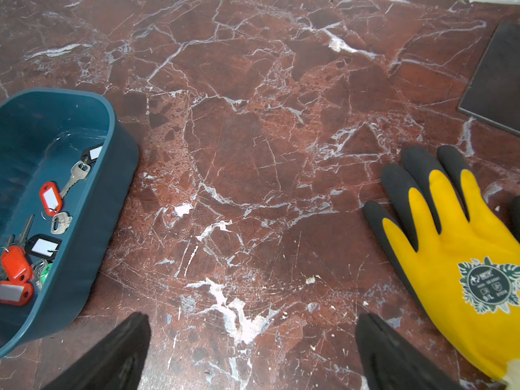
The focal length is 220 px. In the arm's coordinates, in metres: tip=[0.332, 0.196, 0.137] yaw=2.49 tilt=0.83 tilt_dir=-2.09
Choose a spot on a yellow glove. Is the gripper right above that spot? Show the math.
Yellow glove: at (474, 270)
Spot straight below the gripper: (272, 300)
Offset right in the image ≈ 0.168 m
Offset up in the image ≈ 0.026 m
Image right, in the arm's axes = (cos(yaw), sin(yaw)) = (cos(2.49), sin(2.49)) = (-0.795, 0.606)
Image up, in the arm's axes = (-sin(yaw), cos(yaw)) = (-0.606, -0.795)
Move = offset right × image right + offset up × image up = 0.168 × (-0.795, 0.606) + 0.026 × (-0.606, -0.795) = (-0.149, 0.081) m
Goal = tip + move = (0.332, 0.196) + (-0.149, 0.081) = (0.183, 0.277) m
Distance to move = √((-0.149)² + 0.081²) = 0.170 m
Lined up (within 0.02 m)? 0.170 ≥ 0.02, so no
